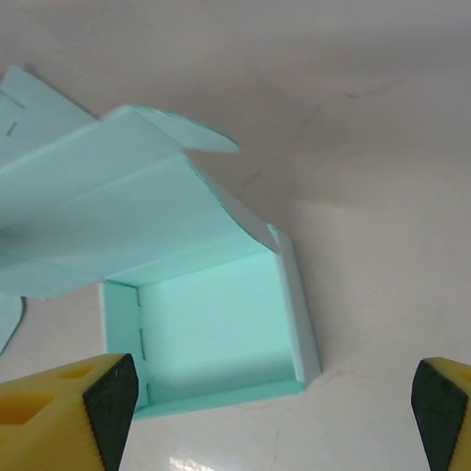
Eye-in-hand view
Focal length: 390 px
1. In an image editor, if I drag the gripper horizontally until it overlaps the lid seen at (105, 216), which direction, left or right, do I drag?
Left
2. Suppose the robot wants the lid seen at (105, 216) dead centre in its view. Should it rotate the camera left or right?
Left
